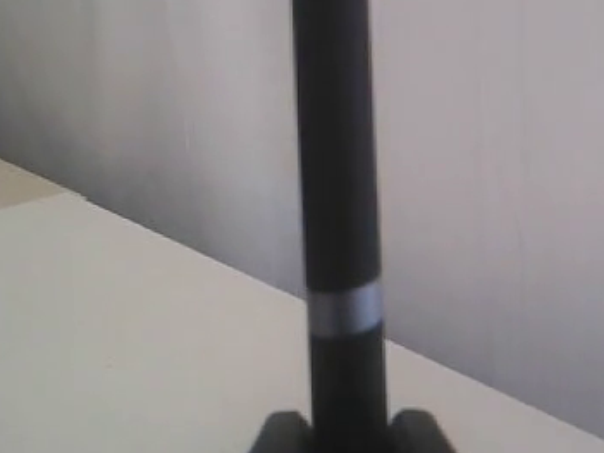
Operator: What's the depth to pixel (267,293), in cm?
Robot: The depth is 89.2 centimeters.
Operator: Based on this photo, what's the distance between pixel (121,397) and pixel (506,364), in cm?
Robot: I'd say 34.8 centimeters.
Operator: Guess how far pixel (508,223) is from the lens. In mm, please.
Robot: Depth: 735 millimeters.
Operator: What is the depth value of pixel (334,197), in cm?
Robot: About 9.4 centimeters.
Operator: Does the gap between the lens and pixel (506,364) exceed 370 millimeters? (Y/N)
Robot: Y
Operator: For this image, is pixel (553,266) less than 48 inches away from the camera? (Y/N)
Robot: Y
